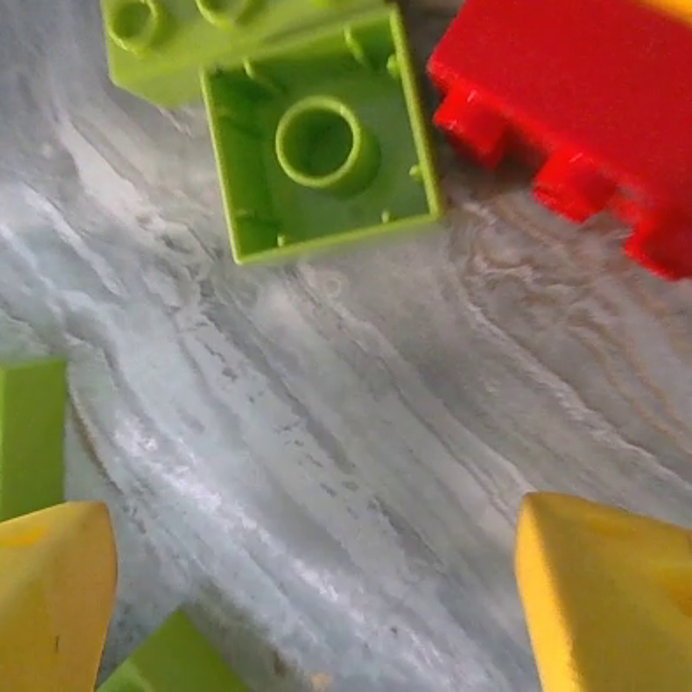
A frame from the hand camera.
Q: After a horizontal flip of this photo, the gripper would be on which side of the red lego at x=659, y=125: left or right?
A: right
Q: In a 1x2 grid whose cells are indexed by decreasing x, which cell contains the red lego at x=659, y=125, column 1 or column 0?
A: column 0
